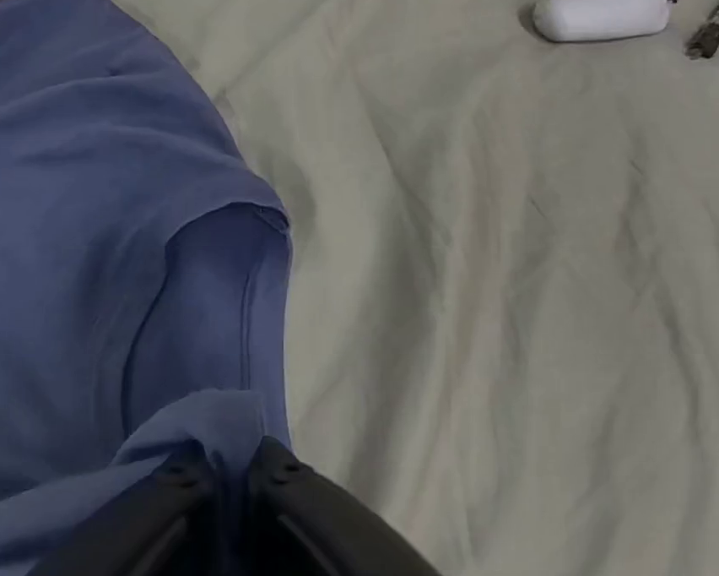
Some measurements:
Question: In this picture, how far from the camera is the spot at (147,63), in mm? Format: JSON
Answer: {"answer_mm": 219}

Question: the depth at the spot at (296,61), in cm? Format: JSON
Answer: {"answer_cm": 23.5}

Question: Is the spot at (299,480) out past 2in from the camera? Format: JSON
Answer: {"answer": true}

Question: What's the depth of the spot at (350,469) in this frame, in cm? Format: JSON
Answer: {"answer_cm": 16.2}

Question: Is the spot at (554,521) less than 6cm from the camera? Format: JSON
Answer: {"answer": false}

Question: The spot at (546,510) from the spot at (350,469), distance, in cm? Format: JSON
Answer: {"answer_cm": 7.4}

